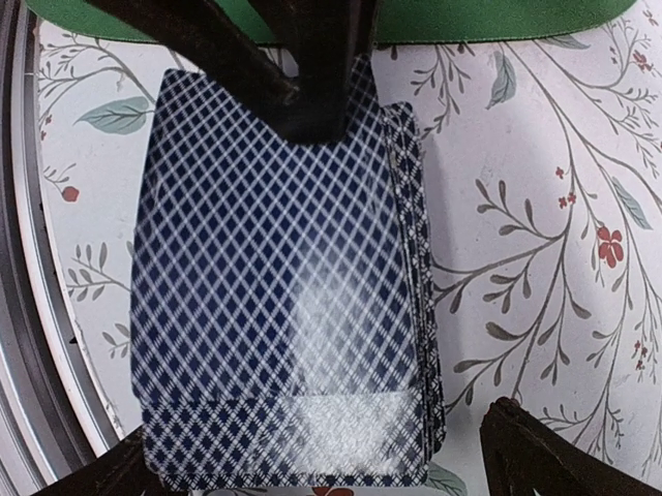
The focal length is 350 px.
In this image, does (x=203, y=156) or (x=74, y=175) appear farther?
(x=74, y=175)

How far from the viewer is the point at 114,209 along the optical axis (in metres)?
0.101

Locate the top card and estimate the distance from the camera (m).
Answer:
(269, 238), 0.069 m

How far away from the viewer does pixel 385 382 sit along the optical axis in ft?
0.207

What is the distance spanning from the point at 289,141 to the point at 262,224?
2.1 cm

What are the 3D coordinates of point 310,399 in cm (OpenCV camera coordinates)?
(-0.4, 2.9, 6.2)

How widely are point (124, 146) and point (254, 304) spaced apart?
8.1 cm

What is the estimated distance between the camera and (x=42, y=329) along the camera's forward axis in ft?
0.378

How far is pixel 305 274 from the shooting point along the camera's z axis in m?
0.067

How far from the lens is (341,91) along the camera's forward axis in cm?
6.7

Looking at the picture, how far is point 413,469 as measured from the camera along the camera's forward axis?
0.204ft

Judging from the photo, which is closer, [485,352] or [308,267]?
[308,267]

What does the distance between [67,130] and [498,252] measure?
15.9 centimetres

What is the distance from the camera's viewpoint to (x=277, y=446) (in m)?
0.060

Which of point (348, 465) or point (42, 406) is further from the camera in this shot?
point (42, 406)

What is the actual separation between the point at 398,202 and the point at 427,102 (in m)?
0.051

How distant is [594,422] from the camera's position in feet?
0.312

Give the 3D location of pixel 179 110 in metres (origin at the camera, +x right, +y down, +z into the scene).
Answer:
(-0.036, -0.032, 0.073)
